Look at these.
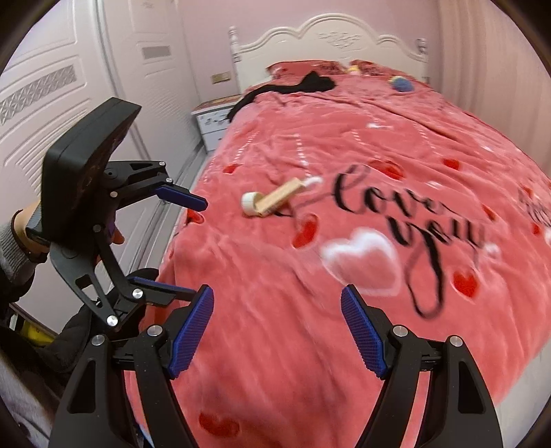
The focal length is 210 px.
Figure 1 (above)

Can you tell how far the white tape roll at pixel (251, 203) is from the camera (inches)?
14.0in.

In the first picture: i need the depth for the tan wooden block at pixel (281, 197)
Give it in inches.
13.9in.

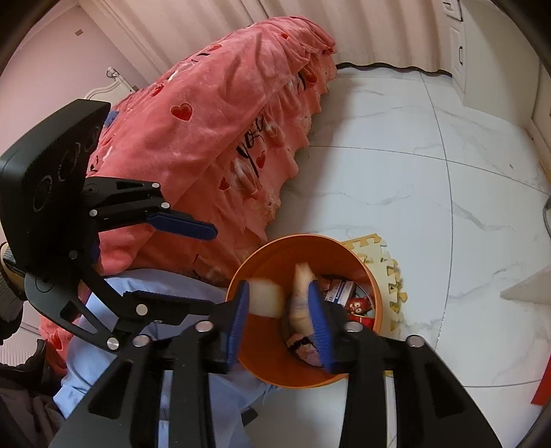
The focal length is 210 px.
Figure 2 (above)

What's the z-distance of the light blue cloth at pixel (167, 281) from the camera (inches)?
13.0in.

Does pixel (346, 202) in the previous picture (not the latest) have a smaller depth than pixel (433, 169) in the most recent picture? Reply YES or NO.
YES.

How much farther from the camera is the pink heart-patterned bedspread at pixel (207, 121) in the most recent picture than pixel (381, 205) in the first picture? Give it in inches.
4.0in.

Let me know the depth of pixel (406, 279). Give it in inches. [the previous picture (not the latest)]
8.4in.

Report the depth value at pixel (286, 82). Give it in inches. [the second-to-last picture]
46.6in.

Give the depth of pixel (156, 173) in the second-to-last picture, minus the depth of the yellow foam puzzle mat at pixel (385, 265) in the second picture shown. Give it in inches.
-14.7in.

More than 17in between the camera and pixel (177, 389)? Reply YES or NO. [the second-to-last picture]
NO.

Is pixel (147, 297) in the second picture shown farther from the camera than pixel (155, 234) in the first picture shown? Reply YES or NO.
NO.

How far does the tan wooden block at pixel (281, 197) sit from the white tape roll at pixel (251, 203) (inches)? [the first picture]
2.0in.

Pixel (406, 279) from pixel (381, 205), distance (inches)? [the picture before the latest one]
4.9in.

